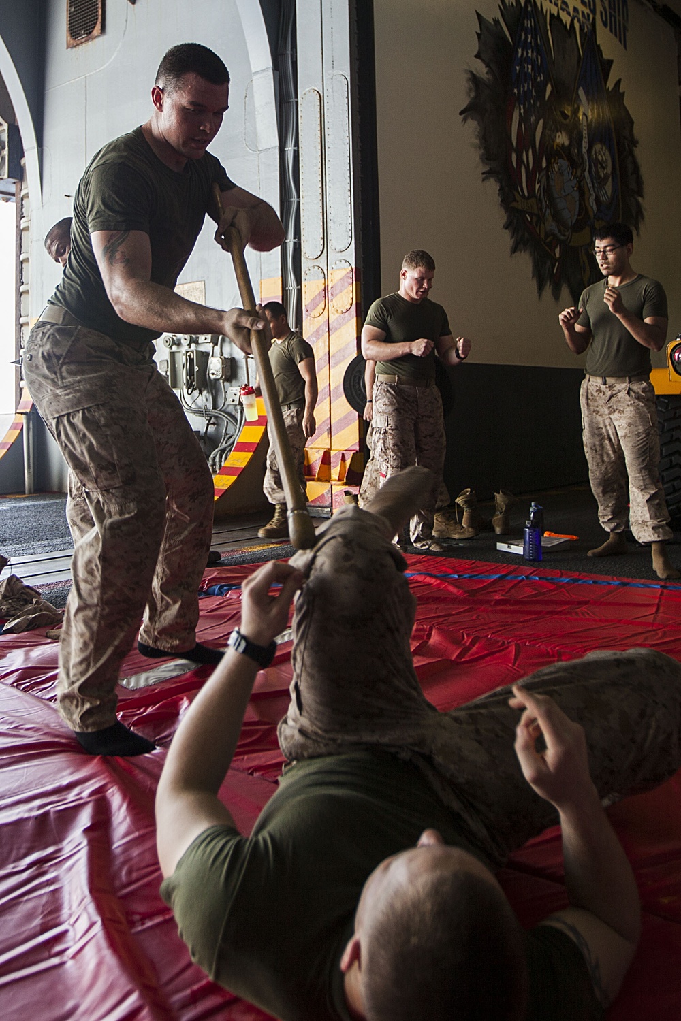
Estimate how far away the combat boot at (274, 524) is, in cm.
516.4
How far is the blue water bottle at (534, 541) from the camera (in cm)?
418.4
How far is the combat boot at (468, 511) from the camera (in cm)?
515.6
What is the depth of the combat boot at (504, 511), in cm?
512.1
